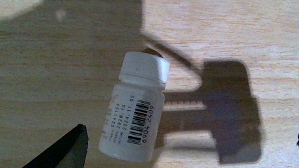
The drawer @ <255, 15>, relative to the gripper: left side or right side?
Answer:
right
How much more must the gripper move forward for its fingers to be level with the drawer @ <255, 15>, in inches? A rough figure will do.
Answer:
3 in
